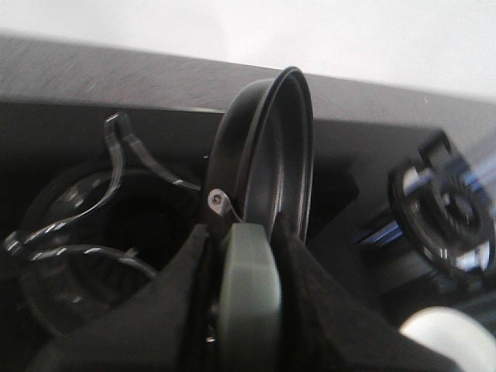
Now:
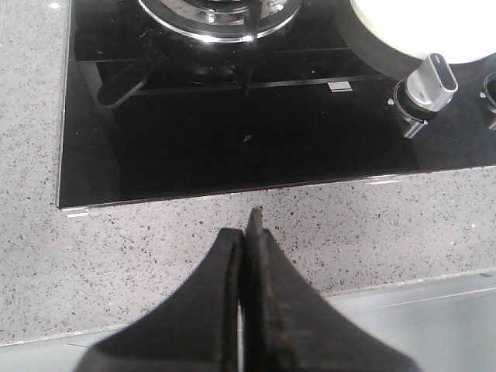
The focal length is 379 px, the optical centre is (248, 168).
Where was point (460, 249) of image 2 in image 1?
out of view
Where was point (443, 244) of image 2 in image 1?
out of view
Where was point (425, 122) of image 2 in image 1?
out of view
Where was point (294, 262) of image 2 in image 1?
out of view
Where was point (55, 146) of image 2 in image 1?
out of view
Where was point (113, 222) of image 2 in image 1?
out of view
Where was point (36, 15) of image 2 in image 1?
out of view
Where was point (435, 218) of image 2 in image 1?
out of view
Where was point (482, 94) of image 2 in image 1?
out of view
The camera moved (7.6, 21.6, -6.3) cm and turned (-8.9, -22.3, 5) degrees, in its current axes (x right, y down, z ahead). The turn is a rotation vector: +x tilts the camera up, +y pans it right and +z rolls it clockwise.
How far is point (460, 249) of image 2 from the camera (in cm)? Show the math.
In image 1: out of view, so can't triangulate
Depth by eye ≈ 29.6 cm
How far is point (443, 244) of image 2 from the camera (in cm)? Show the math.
In image 1: out of view, so can't triangulate
Depth by eye ≈ 29.7 cm
